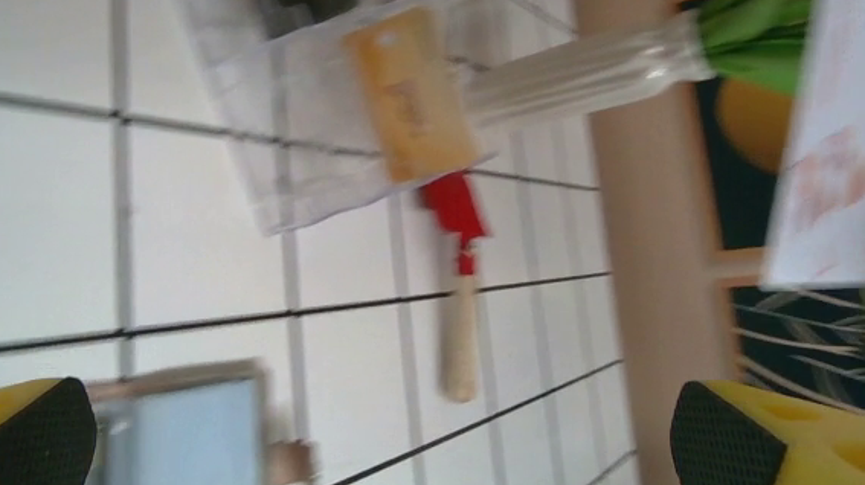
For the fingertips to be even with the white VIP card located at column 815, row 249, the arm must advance 6.7 cm.
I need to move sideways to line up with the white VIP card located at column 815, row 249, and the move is 11.6 cm right.
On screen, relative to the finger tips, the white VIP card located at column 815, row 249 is higher.
